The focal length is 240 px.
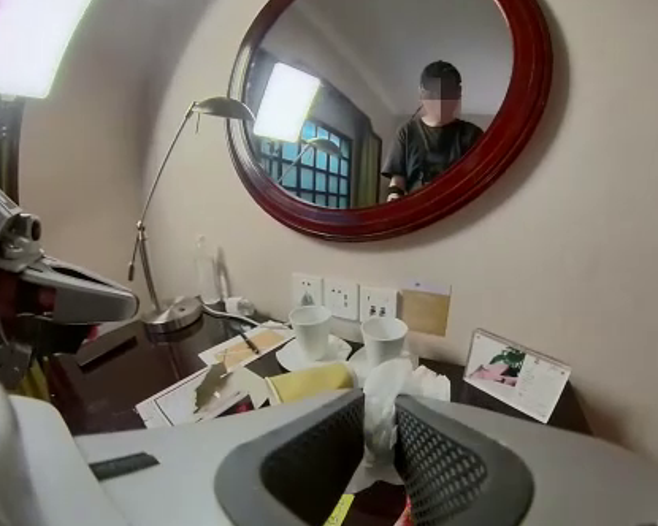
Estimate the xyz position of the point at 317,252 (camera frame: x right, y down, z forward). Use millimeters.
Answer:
(-27, -24, 576)

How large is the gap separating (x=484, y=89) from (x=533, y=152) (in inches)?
5.77

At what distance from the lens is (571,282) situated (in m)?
0.291

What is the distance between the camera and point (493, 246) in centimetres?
36.6

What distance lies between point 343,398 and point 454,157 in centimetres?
42.5

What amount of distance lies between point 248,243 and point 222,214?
141 millimetres

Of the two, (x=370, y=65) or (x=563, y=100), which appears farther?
(x=370, y=65)

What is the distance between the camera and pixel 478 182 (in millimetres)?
342

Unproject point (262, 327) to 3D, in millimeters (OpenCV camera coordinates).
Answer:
(-180, 168, 631)

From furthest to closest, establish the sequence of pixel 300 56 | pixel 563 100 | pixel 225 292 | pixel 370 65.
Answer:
pixel 225 292 > pixel 300 56 > pixel 370 65 > pixel 563 100

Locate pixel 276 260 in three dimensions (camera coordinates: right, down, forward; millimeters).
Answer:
(-141, -6, 652)

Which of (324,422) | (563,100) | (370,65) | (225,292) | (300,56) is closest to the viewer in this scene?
(324,422)

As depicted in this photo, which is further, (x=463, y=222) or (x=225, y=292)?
(x=225, y=292)

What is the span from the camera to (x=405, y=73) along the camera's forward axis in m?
0.384

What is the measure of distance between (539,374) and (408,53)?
25.03 inches

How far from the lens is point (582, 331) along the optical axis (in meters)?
0.283

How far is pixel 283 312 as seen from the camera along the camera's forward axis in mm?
676

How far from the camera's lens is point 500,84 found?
11.76 inches

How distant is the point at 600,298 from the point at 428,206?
1.236 ft

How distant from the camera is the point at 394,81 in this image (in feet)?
1.309

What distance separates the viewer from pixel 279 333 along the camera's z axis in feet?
1.958

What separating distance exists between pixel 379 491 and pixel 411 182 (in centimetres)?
48.3

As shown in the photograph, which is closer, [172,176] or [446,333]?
[446,333]
